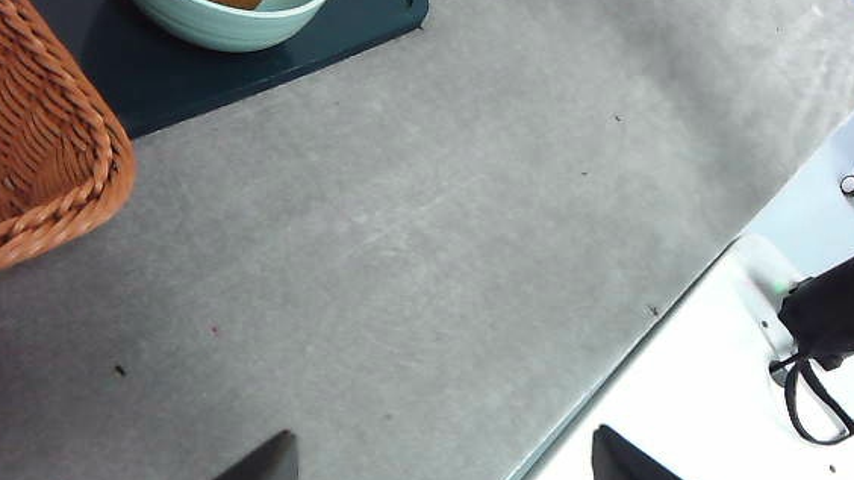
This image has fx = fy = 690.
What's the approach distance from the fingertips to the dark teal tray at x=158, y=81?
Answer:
About 269 millimetres.
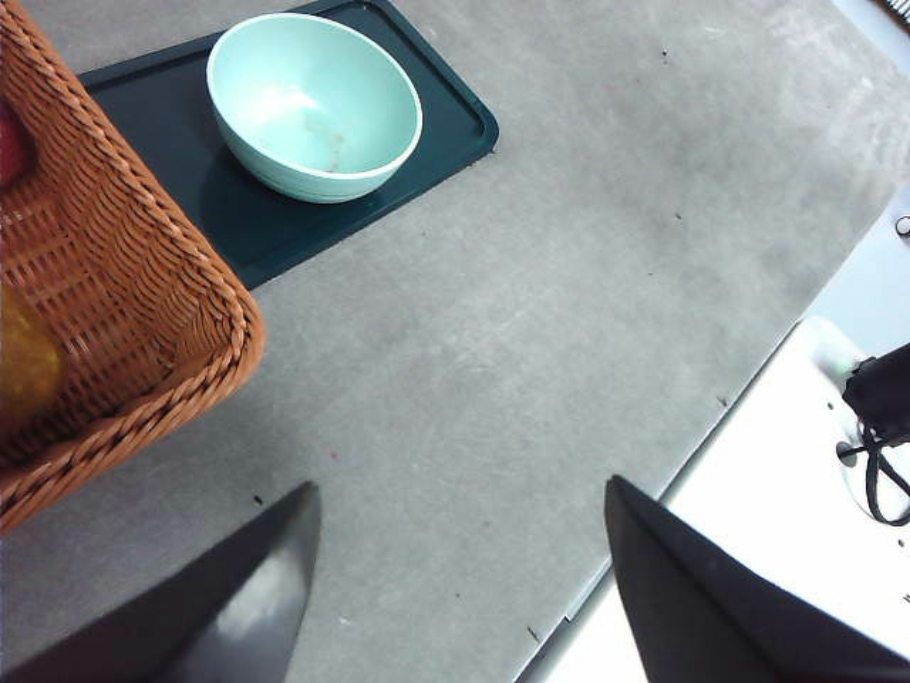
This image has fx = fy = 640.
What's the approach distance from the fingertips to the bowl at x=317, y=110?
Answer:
About 352 millimetres.
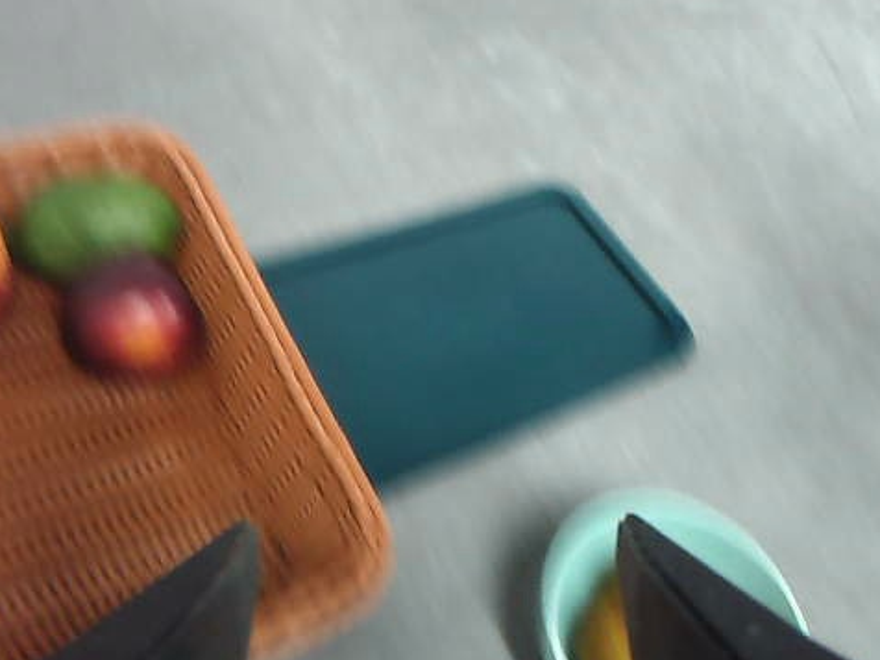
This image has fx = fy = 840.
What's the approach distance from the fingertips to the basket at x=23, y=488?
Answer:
About 225 millimetres.
